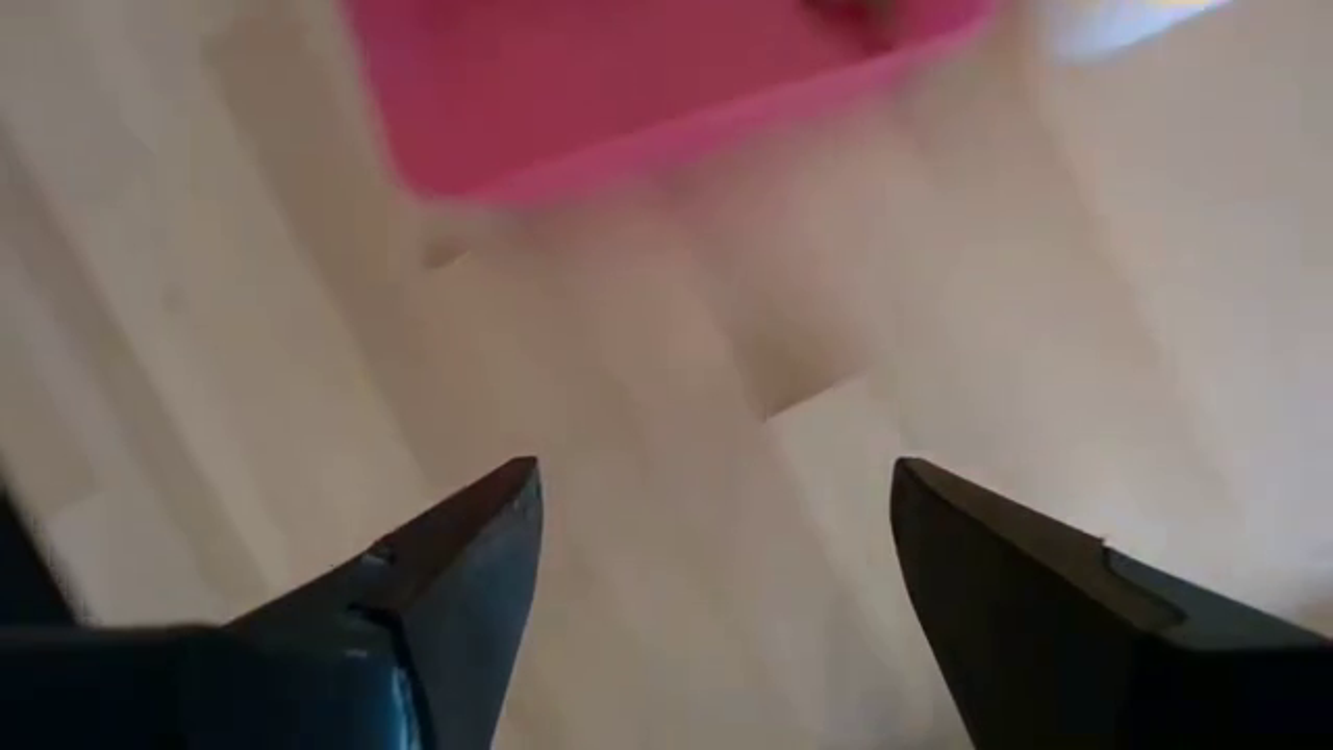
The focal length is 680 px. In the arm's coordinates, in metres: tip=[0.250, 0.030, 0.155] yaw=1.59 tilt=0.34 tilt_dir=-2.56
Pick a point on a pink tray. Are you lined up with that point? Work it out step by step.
Pink tray: at (548, 96)
Going straight down, the gripper lands at: (766, 390)
Error right in the image ≈ -0.085 m
Error up in the image ≈ 0.113 m
Image right, in the arm's axes = (cos(yaw), sin(yaw)) = (cos(1.59), sin(1.59)) = (-0.019, 1.000)
Image up, in the arm's axes = (-sin(yaw), cos(yaw)) = (-1.000, -0.019)
Move = error right · image right + error up · image up = -0.085 · (-0.019, 1.000) + 0.113 · (-1.000, -0.019) = (-0.111, -0.087) m
Goal = tip + move = (0.250, 0.030) + (-0.111, -0.087) = (0.139, -0.057) m
Distance to move = √((-0.111)² + (-0.087)²) = 0.141 m
Lined up (within 0.02 m)? 0.141 ≥ 0.02, so no
